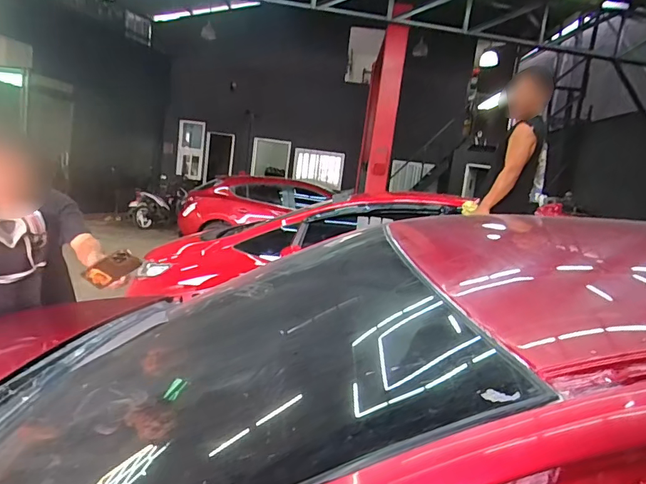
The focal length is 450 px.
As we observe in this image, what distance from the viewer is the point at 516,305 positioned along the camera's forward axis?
176.7cm

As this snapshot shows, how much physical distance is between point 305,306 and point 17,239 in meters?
1.34

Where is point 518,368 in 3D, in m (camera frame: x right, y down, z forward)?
(0.185, 0.119, 0.423)

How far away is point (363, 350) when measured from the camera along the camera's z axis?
52.8 centimetres

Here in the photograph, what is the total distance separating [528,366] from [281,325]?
369mm

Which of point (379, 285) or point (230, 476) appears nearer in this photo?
point (230, 476)

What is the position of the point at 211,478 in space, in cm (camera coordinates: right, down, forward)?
(-10.3, 21.9, 41.3)

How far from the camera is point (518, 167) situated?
2.63 m

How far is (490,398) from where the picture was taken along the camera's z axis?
39.6 centimetres

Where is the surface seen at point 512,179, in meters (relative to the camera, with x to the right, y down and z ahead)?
(1.084, -0.354, 2.554)

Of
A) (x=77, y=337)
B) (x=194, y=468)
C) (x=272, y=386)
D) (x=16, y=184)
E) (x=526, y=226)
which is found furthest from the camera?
(x=526, y=226)

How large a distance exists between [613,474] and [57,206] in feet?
5.83

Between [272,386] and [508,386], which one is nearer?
[508,386]

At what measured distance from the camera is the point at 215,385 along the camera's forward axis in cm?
57.1

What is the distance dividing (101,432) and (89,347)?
0.40m

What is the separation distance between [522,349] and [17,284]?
177.9 centimetres

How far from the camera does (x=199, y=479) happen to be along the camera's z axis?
416mm

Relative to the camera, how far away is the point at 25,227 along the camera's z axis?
157.7 centimetres

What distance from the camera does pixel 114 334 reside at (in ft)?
4.23

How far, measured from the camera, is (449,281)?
2.82m

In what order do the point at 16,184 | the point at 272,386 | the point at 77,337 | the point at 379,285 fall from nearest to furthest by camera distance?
the point at 272,386, the point at 379,285, the point at 77,337, the point at 16,184

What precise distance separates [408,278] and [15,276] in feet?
5.04

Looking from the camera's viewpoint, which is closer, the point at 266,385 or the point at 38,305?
the point at 266,385
